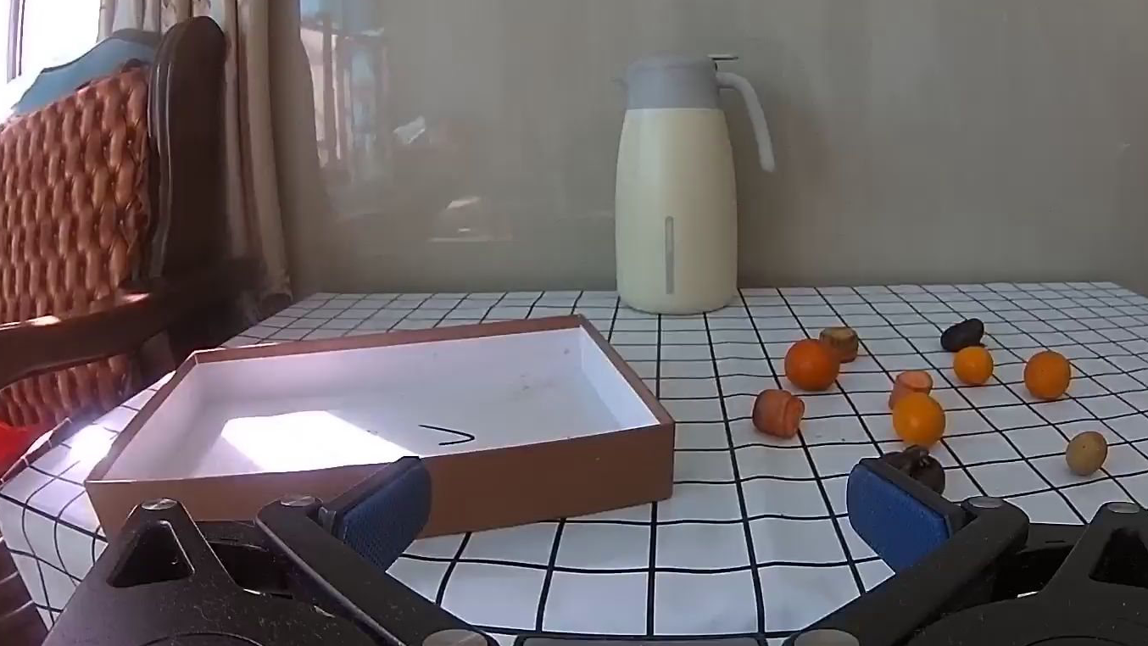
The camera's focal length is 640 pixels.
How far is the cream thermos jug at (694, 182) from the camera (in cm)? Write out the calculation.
Actual span ≈ 26.5 cm
Edges: (694, 57), (694, 313)
Span in the image = 313 - 57 = 256 px
Depth = focal length × actual span / span in the image = 640 × 26.5 / 256 = 66.2 cm
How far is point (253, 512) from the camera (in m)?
0.26
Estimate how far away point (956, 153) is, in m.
0.73
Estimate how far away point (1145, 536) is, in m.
0.07
